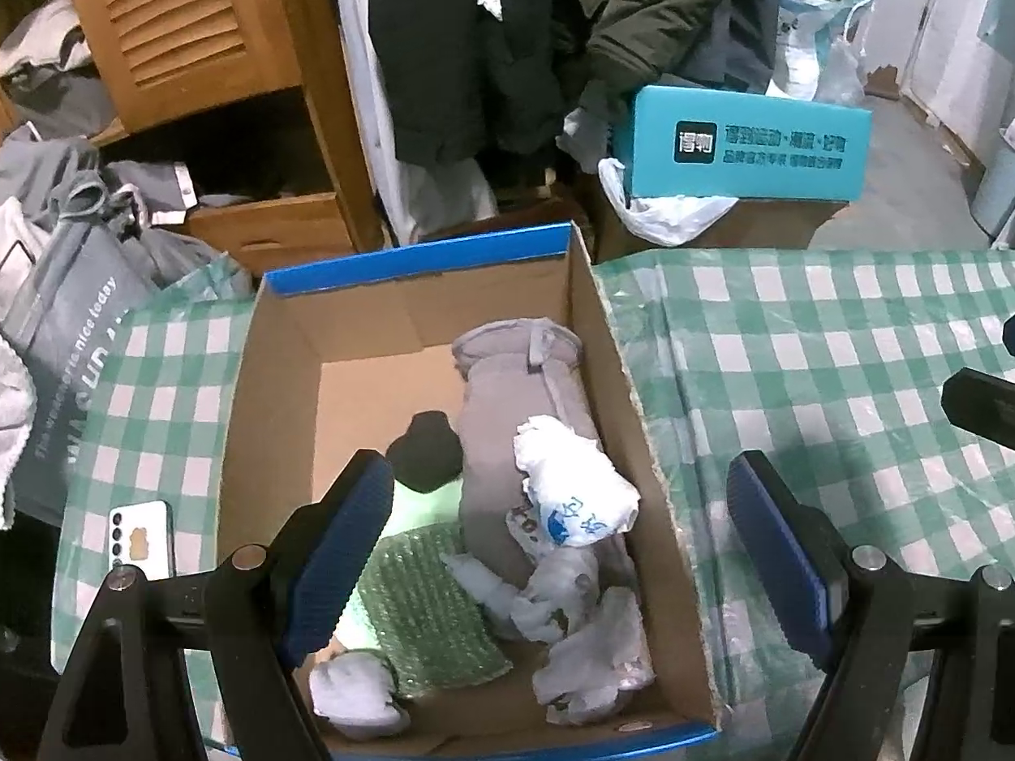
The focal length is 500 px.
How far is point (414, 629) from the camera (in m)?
0.24
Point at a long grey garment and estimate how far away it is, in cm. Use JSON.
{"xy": [513, 406], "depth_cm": 31.0}
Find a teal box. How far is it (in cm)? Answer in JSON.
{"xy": [748, 151], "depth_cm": 54.8}
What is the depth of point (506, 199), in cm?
89.9
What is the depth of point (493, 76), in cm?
54.4
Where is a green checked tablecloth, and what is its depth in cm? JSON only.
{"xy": [845, 358], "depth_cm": 39.1}
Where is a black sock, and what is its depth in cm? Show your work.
Position in the image: (423, 463)
Edges: (409, 424), (442, 486)
Span in pixels = √((442 - 409)² + (486 - 424)²) = 70 px
True span ≈ 4.6 cm
Distance from the camera = focal length × true span / span in pixels = 500 × 4.6 / 70 = 32.9 cm
